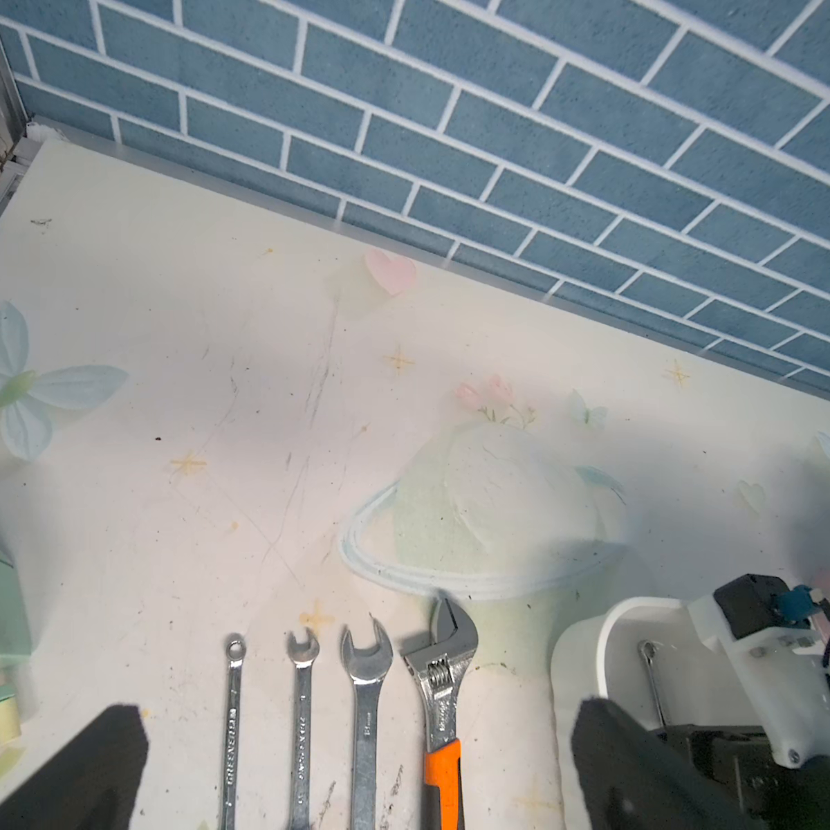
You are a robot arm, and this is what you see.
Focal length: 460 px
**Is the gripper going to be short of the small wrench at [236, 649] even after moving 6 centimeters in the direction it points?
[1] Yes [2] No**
[1]

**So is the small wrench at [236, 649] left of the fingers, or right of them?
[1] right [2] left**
[2]

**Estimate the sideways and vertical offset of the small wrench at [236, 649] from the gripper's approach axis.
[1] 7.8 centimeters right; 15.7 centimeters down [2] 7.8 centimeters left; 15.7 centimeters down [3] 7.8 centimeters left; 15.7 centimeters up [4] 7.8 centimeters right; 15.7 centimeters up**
[2]

